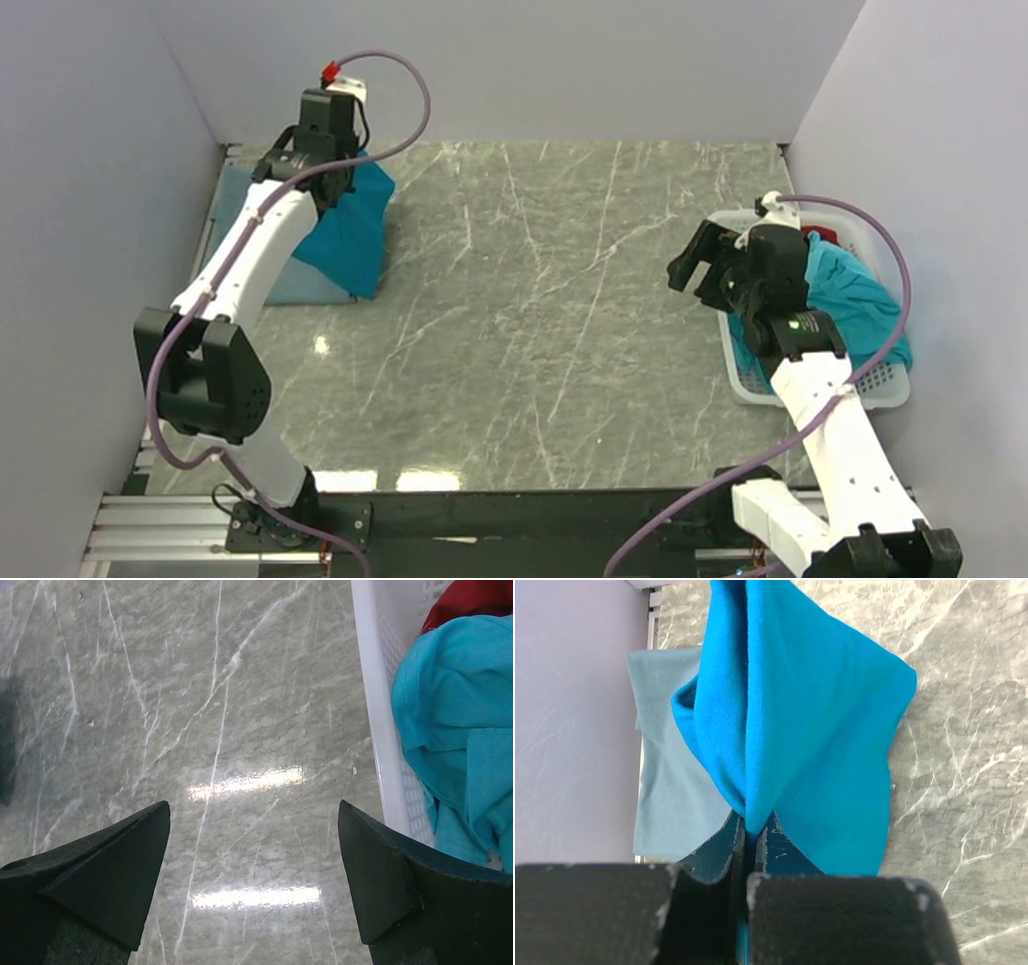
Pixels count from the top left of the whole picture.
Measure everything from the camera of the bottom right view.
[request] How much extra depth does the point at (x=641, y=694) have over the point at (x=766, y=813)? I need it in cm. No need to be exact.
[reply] By about 28 centimetres.
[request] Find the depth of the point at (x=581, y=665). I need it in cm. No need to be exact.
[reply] The point at (x=581, y=665) sits about 40 centimetres away.
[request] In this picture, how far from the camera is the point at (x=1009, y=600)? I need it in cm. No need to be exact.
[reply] It's about 30 centimetres away.
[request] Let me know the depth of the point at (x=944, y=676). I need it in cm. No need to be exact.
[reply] Its depth is about 32 centimetres.
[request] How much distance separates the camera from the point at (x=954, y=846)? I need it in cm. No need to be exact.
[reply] Its depth is about 31 centimetres.
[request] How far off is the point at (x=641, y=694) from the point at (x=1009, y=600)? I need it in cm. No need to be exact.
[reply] They're about 41 centimetres apart.
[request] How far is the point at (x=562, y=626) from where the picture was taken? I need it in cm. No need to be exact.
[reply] The depth is 37 centimetres.
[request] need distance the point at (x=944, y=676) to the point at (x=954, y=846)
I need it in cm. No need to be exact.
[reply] I'd say 17 centimetres.
